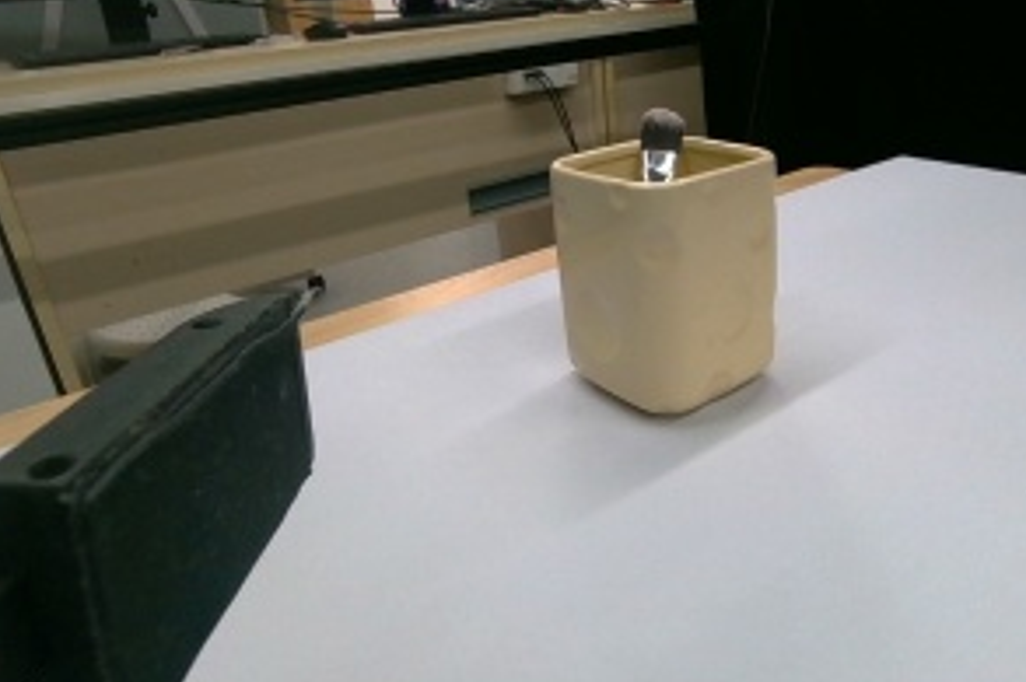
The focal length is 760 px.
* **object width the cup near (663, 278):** 10 centimeters
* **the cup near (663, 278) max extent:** 15 centimeters
